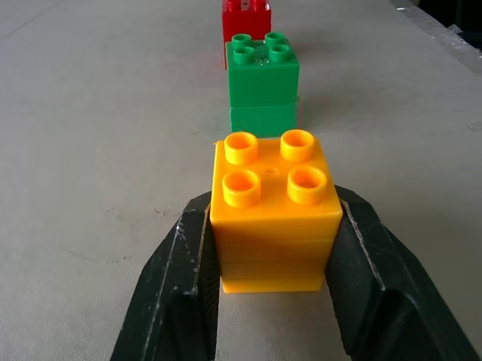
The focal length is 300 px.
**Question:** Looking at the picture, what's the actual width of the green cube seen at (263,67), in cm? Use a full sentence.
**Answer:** The green cube seen at (263,67) is roughly 3.2 cm across.

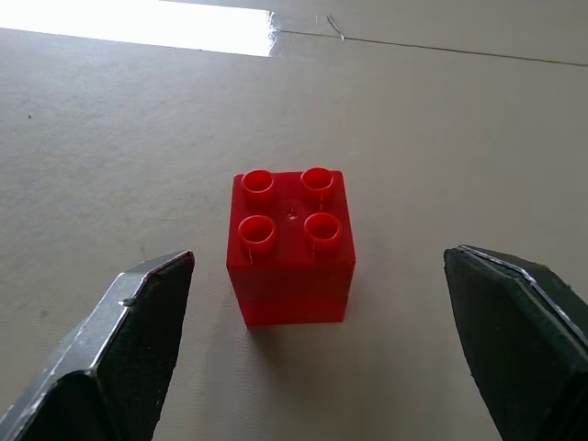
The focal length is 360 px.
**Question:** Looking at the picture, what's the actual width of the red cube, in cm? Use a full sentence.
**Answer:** The red cube is roughly 3.3 cm across.

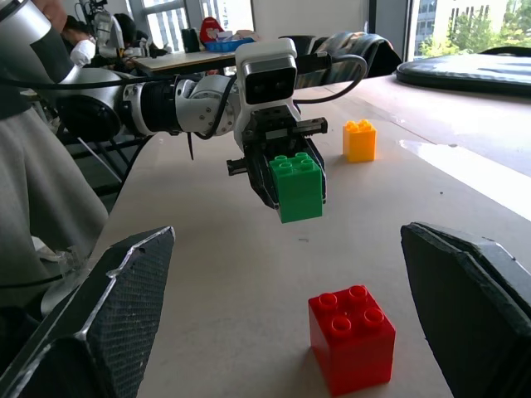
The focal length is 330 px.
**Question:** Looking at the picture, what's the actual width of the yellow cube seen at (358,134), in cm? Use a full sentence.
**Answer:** The yellow cube seen at (358,134) is roughly 3.6 cm across.

